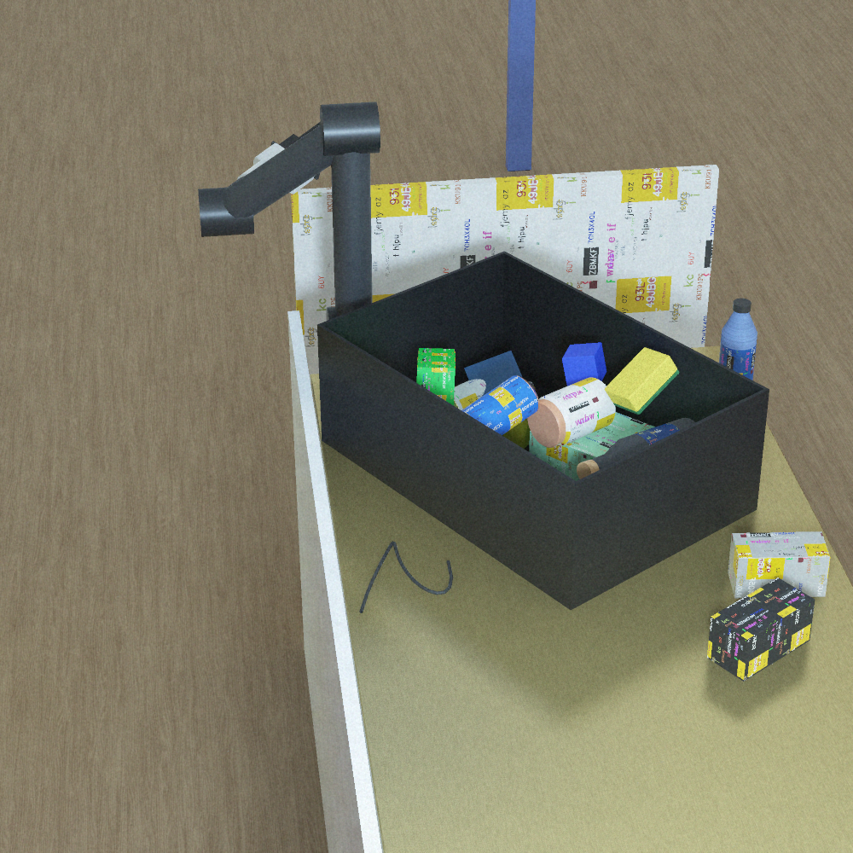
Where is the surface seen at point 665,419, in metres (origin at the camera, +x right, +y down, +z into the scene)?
(0.385, -0.012, 3.106)

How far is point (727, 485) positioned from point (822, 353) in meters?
1.832

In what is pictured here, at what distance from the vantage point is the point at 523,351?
334.1 centimetres

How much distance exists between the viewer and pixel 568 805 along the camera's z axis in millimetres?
2459

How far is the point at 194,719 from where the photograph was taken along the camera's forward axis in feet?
11.641

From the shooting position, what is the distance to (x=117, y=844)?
327.7cm

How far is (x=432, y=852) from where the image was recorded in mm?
2390

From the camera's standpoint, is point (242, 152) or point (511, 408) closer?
point (511, 408)

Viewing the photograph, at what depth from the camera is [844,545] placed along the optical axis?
4.002m

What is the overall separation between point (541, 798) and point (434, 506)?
0.646m

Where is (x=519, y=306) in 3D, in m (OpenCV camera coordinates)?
(0.160, -0.205, 3.305)

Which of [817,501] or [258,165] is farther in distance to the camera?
[817,501]

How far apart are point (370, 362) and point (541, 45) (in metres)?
3.654

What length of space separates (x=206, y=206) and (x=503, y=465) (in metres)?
0.732

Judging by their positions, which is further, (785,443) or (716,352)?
(785,443)

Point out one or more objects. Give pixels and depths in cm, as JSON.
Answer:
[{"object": "box", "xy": [779, 560], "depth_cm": 279.1}, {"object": "jar", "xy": [571, 413], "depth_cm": 296.1}]

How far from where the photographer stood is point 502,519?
112.57 inches

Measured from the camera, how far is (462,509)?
2.934 m
